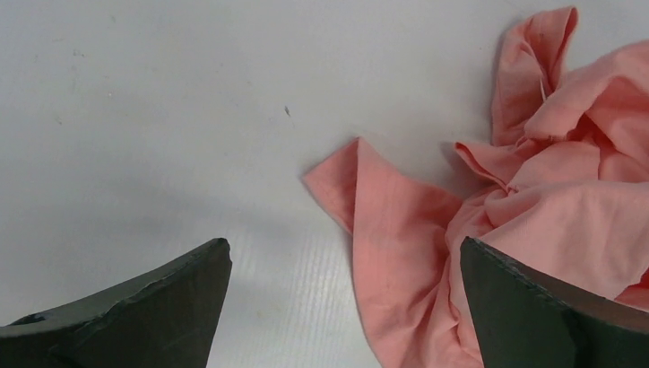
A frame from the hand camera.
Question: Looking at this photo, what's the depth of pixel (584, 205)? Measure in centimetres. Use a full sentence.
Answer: The range from the camera to pixel (584, 205) is 20.4 centimetres.

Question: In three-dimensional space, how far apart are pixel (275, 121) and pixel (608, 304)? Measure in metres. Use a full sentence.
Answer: A straight line from pixel (275, 121) to pixel (608, 304) would be 0.218 metres long.

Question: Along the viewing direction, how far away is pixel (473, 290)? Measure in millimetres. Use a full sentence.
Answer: The camera sees pixel (473, 290) at a depth of 131 millimetres.

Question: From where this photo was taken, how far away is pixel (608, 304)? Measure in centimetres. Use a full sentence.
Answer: The estimated depth of pixel (608, 304) from the camera is 8.0 centimetres.

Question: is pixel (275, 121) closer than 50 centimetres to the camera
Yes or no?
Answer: yes

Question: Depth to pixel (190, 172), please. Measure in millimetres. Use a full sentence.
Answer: Seen from the camera, pixel (190, 172) lies at a depth of 245 millimetres.

